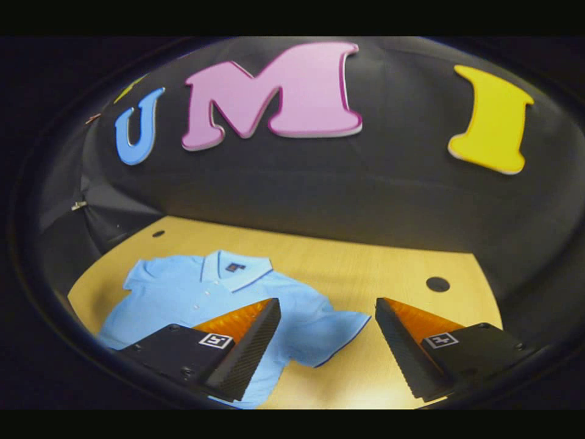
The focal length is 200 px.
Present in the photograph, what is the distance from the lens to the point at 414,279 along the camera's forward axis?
0.384m

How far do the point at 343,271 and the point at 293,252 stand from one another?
148mm

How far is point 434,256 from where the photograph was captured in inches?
17.77

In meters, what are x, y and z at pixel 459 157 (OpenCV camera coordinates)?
(0.309, -0.143, 0.253)

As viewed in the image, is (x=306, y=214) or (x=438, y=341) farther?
(x=306, y=214)

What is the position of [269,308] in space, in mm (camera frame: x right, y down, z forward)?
(-19, 69, 123)

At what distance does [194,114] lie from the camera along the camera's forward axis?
0.339m

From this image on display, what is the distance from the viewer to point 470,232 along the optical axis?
0.356 meters

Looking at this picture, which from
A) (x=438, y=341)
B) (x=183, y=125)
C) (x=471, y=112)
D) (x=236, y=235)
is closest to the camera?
(x=438, y=341)

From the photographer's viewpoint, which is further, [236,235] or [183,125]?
[236,235]

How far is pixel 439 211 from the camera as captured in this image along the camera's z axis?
35.7cm

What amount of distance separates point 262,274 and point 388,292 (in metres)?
0.280

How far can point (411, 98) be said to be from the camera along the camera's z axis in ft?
0.716

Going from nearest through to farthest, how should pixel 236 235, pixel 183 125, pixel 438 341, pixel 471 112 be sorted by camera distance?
1. pixel 438 341
2. pixel 471 112
3. pixel 183 125
4. pixel 236 235

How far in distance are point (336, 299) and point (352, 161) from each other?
1.024 ft

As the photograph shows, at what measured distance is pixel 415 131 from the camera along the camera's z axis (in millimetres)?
258

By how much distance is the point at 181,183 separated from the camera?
51.3 centimetres

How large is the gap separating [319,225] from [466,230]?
409mm

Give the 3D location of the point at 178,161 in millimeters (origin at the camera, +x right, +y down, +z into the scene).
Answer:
(-319, -176, 450)

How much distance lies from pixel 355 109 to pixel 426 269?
464 millimetres

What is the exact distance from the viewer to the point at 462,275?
1.183 ft

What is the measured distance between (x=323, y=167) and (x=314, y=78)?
20.2 centimetres

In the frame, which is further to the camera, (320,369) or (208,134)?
(208,134)
